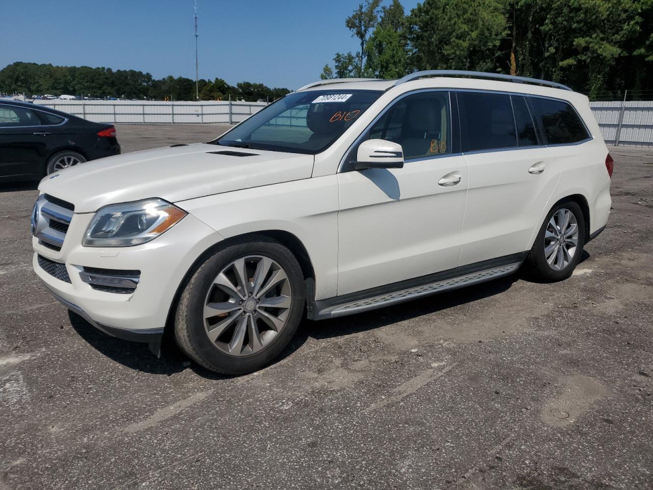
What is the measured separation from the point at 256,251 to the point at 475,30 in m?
55.3

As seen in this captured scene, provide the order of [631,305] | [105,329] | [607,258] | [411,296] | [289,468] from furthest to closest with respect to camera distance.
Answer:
[607,258] > [631,305] > [411,296] > [105,329] > [289,468]

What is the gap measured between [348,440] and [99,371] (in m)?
1.65

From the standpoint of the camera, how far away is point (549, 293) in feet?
17.0

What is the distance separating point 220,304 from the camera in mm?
3297

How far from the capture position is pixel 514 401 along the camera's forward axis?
3273 millimetres

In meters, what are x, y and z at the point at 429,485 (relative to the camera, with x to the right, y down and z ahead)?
(0.45, 1.06, 2.55)

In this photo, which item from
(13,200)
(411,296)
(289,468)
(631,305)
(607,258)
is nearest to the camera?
(289,468)

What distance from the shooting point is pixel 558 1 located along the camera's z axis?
4541 cm

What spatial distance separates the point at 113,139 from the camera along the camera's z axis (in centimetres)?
1045

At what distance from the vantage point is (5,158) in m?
9.06

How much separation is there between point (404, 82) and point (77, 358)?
2.91 m

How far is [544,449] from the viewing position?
2.83m

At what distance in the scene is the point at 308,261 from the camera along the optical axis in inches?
143

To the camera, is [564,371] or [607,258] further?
[607,258]

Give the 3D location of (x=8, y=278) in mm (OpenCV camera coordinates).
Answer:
(-2883, 303, 5238)

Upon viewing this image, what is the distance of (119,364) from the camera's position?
3645 millimetres

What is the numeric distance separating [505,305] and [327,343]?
1714 mm

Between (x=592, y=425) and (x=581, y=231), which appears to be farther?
(x=581, y=231)

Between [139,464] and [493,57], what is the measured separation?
5919cm

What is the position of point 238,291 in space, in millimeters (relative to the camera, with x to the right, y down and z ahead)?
(-510, 271, 3348)

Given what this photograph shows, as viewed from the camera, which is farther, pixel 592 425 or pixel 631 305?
pixel 631 305

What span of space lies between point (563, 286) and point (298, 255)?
2971 mm
